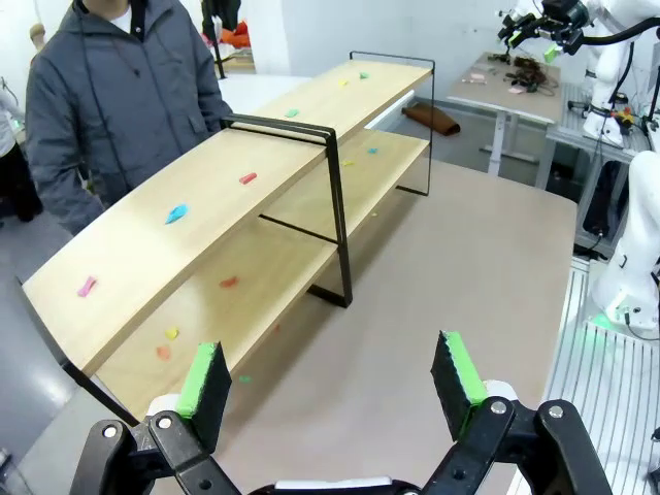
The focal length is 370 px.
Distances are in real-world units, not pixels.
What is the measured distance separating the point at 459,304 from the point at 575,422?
0.643 metres

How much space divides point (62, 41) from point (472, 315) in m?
0.948

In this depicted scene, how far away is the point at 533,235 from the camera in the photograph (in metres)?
0.810

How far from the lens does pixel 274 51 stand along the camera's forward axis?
1.770 meters

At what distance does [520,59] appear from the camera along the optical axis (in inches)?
82.66

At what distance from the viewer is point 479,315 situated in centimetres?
67.0

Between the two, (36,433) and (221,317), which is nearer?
(221,317)

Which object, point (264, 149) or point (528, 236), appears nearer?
point (264, 149)

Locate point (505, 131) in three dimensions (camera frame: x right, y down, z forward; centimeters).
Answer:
(145.2, -101.6, 279.1)

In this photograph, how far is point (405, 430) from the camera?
1.737ft

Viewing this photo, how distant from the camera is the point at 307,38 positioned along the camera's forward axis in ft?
6.089

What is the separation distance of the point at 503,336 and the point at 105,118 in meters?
0.877

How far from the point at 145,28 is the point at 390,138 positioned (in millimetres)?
611

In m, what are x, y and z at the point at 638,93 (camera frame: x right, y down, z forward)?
(1.950, -1.016, 1.639)

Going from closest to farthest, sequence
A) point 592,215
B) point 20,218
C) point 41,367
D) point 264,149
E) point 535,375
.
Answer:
point 264,149 < point 535,375 < point 41,367 < point 592,215 < point 20,218

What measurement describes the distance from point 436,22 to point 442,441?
355.0 cm

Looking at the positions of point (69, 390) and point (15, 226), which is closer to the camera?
point (69, 390)

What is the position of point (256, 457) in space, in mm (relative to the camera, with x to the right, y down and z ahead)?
(-117, 316, 515)

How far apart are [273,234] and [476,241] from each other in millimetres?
463

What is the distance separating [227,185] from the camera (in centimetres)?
44.0

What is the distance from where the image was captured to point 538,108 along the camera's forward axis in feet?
5.134

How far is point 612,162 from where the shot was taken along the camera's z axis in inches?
73.50

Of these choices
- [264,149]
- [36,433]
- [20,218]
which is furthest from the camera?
[20,218]
